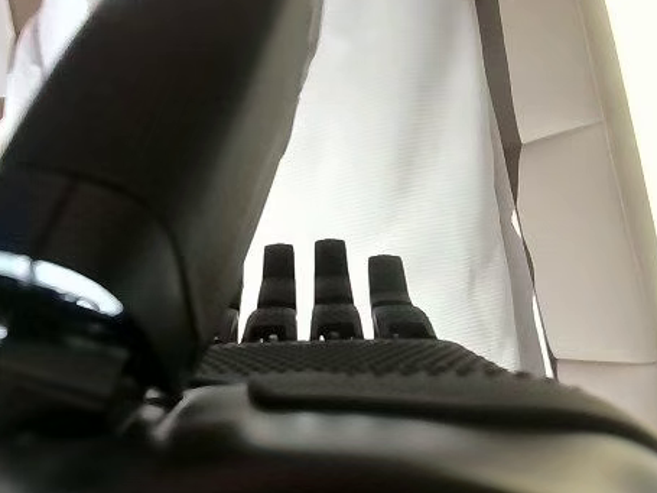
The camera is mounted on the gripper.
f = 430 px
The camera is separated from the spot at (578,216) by 45.1 centimetres.
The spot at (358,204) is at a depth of 38.8 centimetres.
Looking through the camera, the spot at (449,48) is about 40.3 centimetres away.
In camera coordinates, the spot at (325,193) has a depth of 39.4 centimetres.
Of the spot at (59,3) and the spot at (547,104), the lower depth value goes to the spot at (547,104).
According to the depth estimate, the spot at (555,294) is 46.4 centimetres from the camera.
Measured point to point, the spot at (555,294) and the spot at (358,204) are 22.3 centimetres apart.
